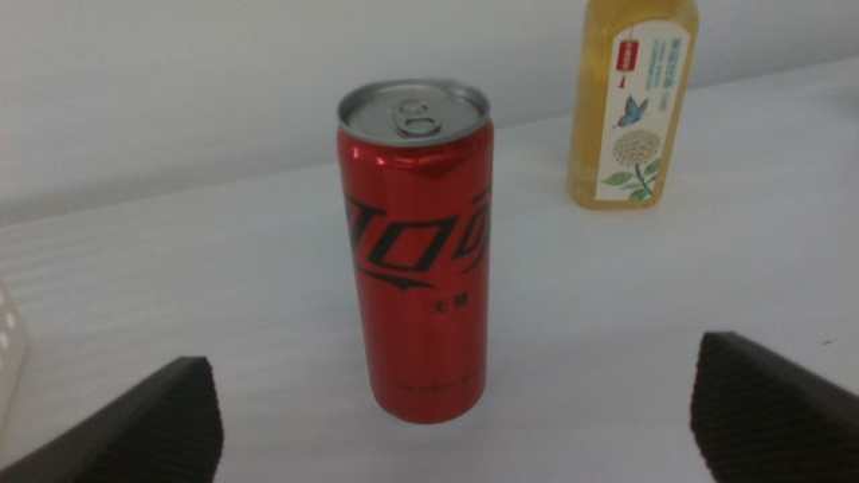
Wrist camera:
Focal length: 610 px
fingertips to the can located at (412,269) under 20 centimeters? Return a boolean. true
